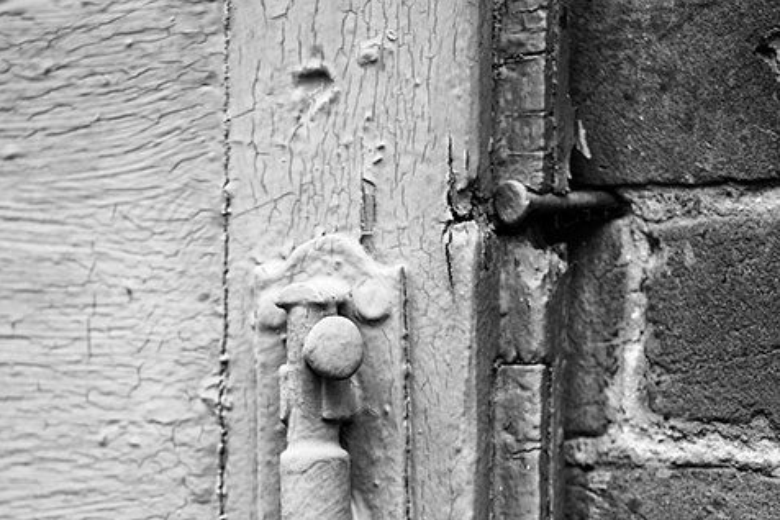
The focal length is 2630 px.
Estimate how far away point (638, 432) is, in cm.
79.8
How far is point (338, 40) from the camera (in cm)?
76.5
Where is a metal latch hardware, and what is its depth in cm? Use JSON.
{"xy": [331, 468], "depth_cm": 74.8}
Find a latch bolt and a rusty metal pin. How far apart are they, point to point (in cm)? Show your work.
Latch bolt: pixel (317, 479), depth ~ 74.8 cm
Rusty metal pin: pixel (549, 204), depth ~ 77.9 cm
Difference across the image ~ 10.6 cm
Depth difference = 77.9 - 74.8 = 3.1 cm
Total distance = sqrt(difference across the image**2 + depth difference**2) = sqrt(10.6**2 + 3.1**2) = 11.0 cm
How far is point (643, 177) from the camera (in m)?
0.795
